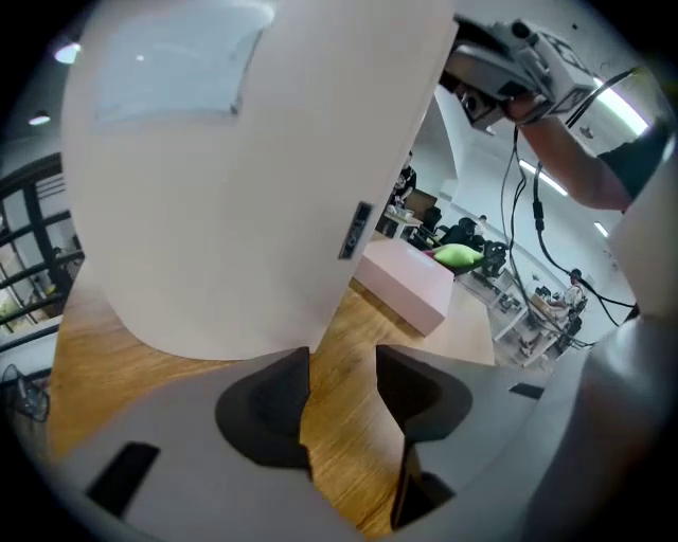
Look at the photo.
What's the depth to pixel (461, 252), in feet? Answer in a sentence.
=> It's roughly 2.7 feet from the lens.
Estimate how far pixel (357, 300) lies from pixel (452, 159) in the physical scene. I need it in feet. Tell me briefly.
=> Looks like 12.3 feet.
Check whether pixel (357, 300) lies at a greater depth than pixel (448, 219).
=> nope
